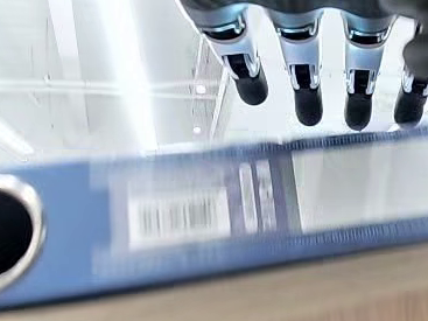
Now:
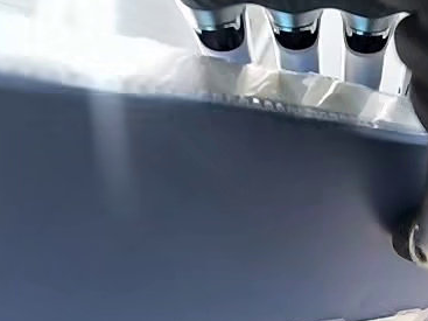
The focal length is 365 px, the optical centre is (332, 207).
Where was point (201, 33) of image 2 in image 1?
on the gripper
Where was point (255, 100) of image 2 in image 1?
out of view
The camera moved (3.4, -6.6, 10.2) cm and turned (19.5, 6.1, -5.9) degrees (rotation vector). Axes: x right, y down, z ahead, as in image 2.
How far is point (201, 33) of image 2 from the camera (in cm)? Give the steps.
Match in image 1: it moves with the camera, so can't triangulate
Depth ≈ 11.2 cm
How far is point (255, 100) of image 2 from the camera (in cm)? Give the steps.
Match in image 1: out of view, so can't triangulate
Depth ≈ 8.1 cm
